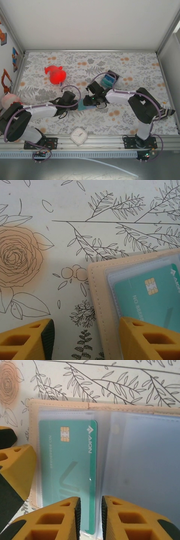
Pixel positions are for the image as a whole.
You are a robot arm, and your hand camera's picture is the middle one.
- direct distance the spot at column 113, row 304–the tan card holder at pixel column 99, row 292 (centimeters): 1.3
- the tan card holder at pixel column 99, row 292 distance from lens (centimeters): 10.3
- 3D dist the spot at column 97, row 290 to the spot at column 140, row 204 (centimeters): 8.0
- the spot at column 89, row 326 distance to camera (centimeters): 10.2
